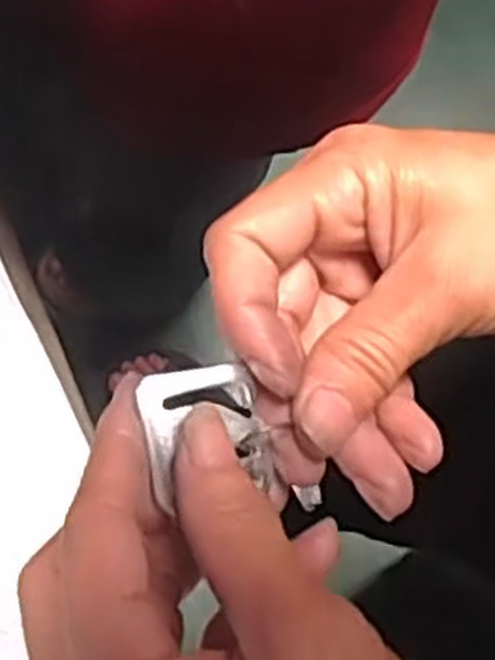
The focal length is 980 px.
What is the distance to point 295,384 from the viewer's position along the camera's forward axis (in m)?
0.236

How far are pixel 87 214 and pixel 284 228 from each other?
0.484 m

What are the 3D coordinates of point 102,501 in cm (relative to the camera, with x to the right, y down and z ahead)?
(-3.1, 3.6, 21.2)

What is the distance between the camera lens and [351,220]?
248mm

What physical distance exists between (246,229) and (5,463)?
0.211 metres

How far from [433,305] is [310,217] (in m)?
0.036

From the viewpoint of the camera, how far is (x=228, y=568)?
20.9 cm

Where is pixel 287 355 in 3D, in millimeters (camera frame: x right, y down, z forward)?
(9, 6, 238)

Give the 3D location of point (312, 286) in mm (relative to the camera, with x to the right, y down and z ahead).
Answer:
(17, -12, 261)

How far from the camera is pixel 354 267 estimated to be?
265 millimetres

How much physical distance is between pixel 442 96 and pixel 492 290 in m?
1.027

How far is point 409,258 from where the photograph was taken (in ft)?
0.806

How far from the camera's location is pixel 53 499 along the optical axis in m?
0.409

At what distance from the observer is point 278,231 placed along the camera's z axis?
0.804 feet

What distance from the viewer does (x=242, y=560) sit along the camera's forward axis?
0.208 meters

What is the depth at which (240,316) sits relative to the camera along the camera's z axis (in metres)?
0.238
